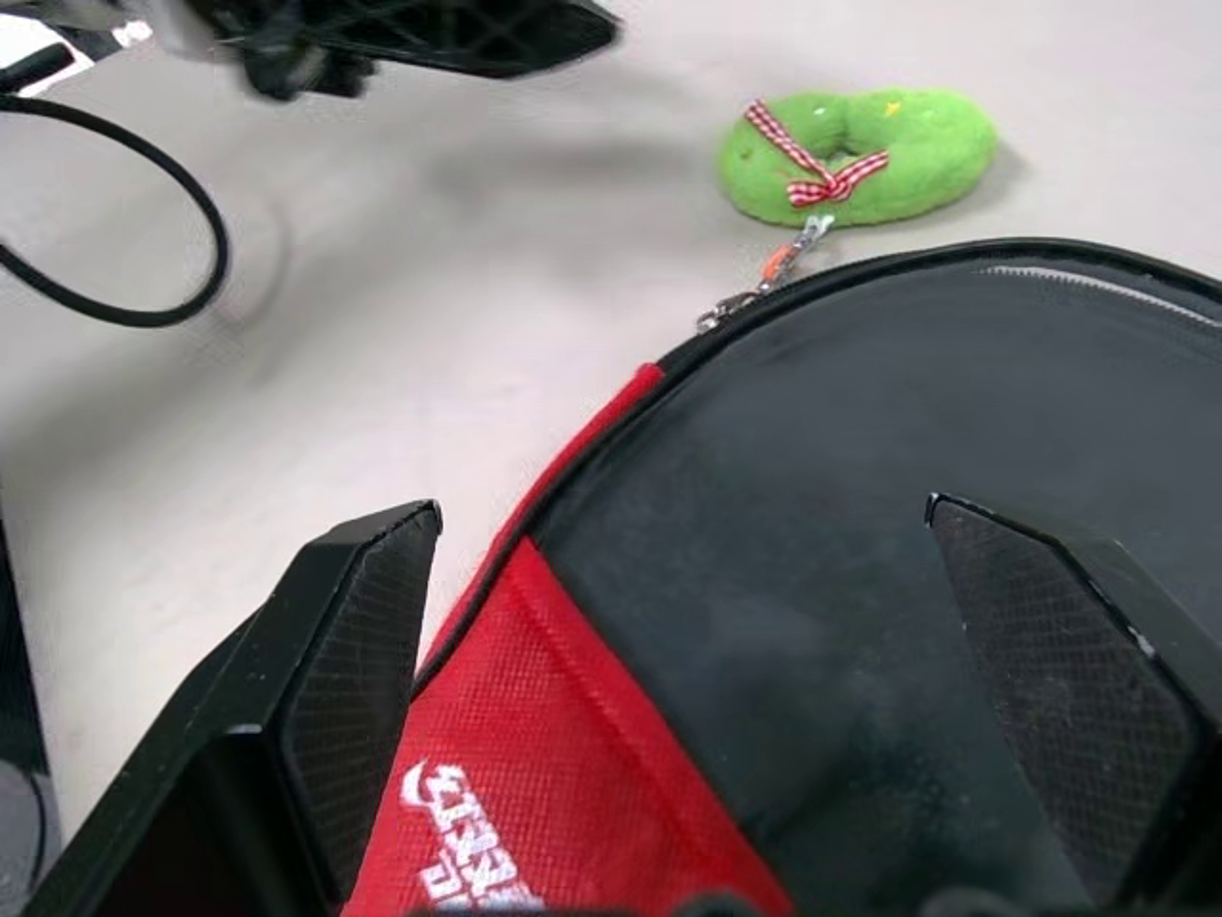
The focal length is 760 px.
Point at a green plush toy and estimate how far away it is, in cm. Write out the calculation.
Location: (888, 153)
Opposite edges: (720, 161), (991, 154)
Apparent span = √((991 − 720)² + (161 − 154)²) = 271 px
Real span ≈ 8.2 cm
Depth = focal length × real span ÷ apparent span = 760 × 8.2 ÷ 271 = 23.0 cm
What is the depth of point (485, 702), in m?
0.15
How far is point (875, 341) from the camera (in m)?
0.19
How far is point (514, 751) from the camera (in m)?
0.14
